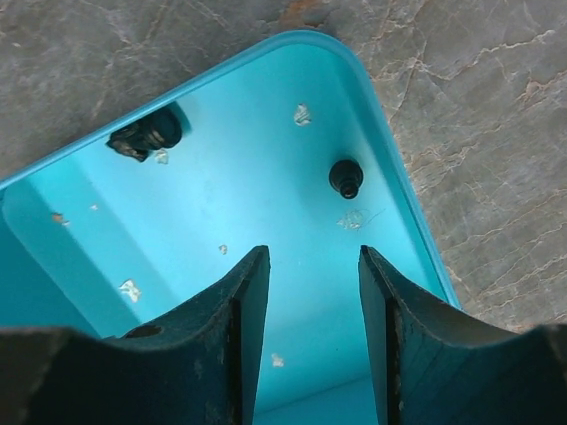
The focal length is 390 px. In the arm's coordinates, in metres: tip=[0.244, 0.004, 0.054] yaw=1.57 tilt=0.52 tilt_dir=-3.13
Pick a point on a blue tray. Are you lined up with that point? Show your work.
Blue tray: at (112, 237)
Going straight down, the gripper lands at: (313, 213)
Error right in the picture ≈ -0.100 m
Error up in the picture ≈ -0.012 m
Picture right, in the arm's axes = (cos(yaw), sin(yaw)) = (cos(1.57), sin(1.57)) = (0.001, 1.000)
Picture up, in the arm's axes = (-sin(yaw), cos(yaw)) = (-1.000, 0.001)
Move = error right × picture right + error up × picture up = -0.100 × (0.001, 1.000) + (-0.012) × (-1.000, 0.001) = (0.012, -0.100) m
Target = tip + move = (0.244, 0.004) + (0.012, -0.100) = (0.256, -0.096) m
Distance to move = √(0.012² + (-0.100)²) = 0.101 m
Lined up (within 0.02 m)? 0.101 ≥ 0.02, so no
